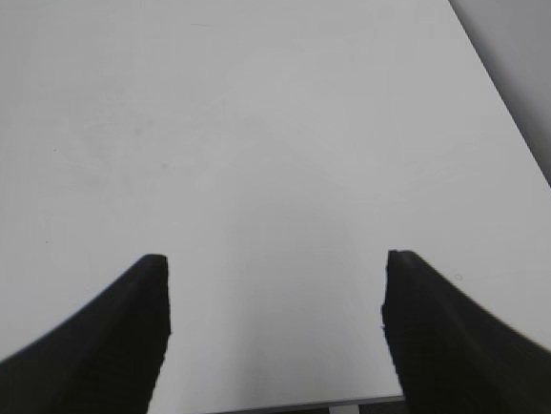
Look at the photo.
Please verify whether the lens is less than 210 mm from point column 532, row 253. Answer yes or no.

no

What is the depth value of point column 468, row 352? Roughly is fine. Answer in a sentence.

Relative to the camera, point column 468, row 352 sits at a depth of 76 mm.

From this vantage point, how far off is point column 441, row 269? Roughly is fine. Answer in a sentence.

The camera sees point column 441, row 269 at a depth of 389 mm.

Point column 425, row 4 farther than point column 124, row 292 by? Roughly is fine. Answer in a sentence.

Subtracting the depth of point column 124, row 292 from that of point column 425, row 4 gives 513 mm.

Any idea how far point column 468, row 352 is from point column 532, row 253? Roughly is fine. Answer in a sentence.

The segment joining point column 468, row 352 and point column 532, row 253 has a length of 375 mm.

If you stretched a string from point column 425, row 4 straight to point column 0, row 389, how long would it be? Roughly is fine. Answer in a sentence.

distance from point column 425, row 4 to point column 0, row 389 is roughly 660 mm

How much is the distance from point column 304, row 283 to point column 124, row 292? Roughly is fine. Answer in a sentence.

Point column 124, row 292 lies at a distance from point column 304, row 283 of about 290 mm.

